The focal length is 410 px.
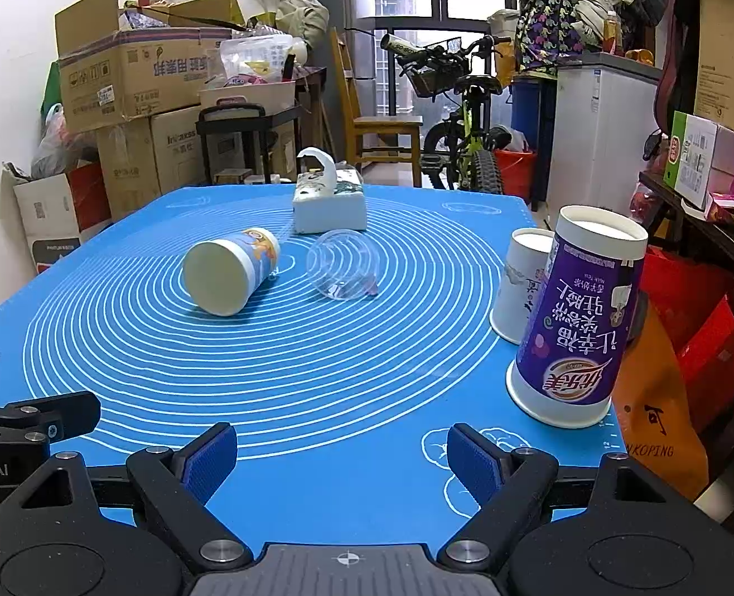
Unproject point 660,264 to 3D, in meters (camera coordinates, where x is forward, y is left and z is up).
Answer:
(0.837, -0.716, 0.098)

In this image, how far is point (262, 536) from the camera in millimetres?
178

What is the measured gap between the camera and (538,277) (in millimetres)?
292

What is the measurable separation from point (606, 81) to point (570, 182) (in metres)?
0.487

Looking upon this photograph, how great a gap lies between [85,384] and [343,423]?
0.699 feet

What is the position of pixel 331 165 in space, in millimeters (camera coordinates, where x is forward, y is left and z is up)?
(488, 41, 161)

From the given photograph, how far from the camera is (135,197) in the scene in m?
0.979

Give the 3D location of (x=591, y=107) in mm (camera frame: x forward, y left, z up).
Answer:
(1199, -784, 677)

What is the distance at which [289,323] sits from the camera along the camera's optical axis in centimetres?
34.6

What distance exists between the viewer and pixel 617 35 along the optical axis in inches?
40.93

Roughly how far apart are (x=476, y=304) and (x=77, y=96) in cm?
105.1

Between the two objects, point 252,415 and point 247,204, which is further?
point 247,204

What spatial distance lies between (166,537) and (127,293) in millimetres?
415

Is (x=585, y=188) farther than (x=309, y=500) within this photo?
Yes

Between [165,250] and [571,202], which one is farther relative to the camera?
[571,202]

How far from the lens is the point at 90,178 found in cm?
98.1

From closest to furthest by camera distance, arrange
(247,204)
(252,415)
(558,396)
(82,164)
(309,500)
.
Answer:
1. (309,500)
2. (558,396)
3. (252,415)
4. (247,204)
5. (82,164)

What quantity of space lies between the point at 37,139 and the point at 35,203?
293 millimetres

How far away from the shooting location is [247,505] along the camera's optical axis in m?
0.194

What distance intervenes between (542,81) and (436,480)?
208.0 cm

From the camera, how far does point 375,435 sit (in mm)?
239

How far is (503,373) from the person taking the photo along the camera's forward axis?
287mm

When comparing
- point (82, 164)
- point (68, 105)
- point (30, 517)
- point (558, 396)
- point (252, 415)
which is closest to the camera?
point (30, 517)
